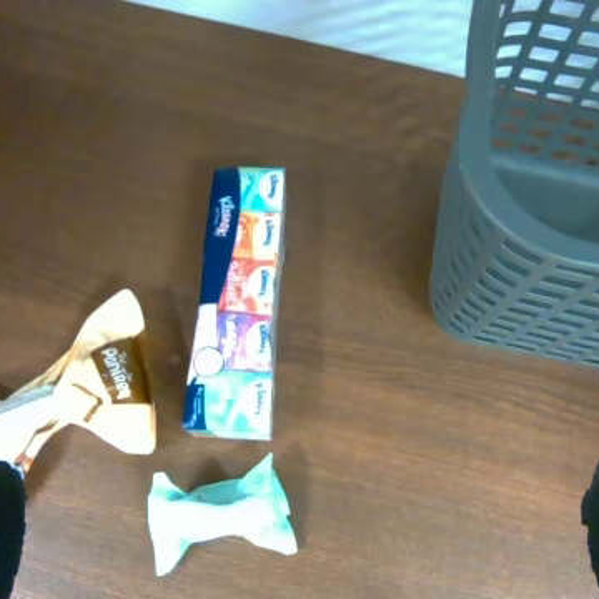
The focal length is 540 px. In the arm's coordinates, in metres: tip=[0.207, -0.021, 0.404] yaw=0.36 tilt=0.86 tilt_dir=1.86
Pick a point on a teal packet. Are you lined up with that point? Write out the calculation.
Teal packet: pixel (235, 508)
Going straight down, the gripper lands at: (287, 520)
Offset right in the picture ≈ -0.043 m
Offset up in the picture ≈ 0.009 m
Picture right, in the arm's axes = (cos(yaw), sin(yaw)) = (cos(0.36), sin(0.36)) = (0.936, 0.352)
Picture up, in the arm's axes = (-sin(yaw), cos(yaw)) = (-0.352, 0.936)
Move = offset right · picture right + offset up · picture up = -0.043 · (0.936, 0.352) + 0.009 · (-0.352, 0.936) = (-0.043, -0.007) m
Target = tip + move = (0.207, -0.021) + (-0.043, -0.007) = (0.164, -0.028) m
Distance to move = √((-0.043)² + (-0.007)²) = 0.044 m
Lined up (within 0.02 m)? 0.044 ≥ 0.02, so no
